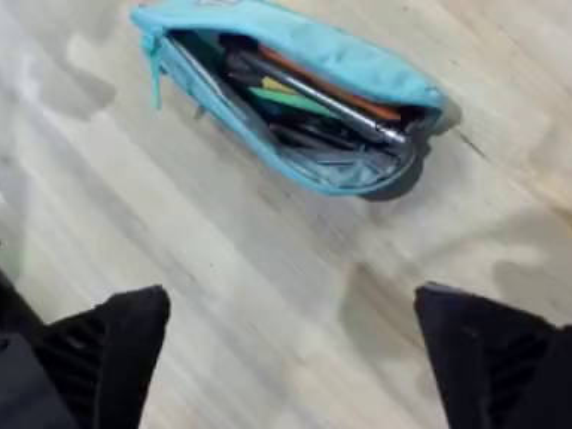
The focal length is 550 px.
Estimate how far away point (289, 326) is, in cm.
44.2
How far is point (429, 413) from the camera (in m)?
0.408
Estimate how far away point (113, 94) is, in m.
0.486
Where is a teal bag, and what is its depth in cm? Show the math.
Pixel: (343, 172)
Edges: (144, 32), (425, 151)
Size in the image = √((425 − 144)² + (151 − 32)²) = 305 px
Actual size ≈ 20.9 cm
Distance = focal length × actual size / size in the image = 550 × 20.9 / 305 = 37.7 cm
